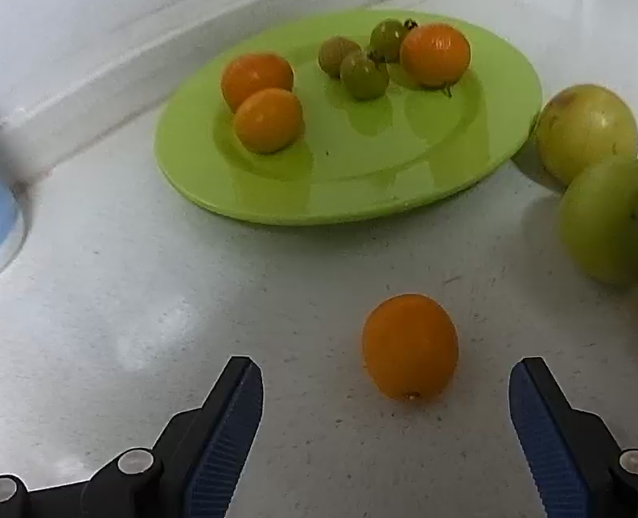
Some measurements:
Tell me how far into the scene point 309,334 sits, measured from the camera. 0.190 meters
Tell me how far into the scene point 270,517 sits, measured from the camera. 0.146 meters
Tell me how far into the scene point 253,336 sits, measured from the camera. 0.194 meters
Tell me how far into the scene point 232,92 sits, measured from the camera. 0.271 meters
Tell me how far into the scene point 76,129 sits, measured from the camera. 0.316 meters
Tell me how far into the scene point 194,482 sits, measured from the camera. 0.077 meters
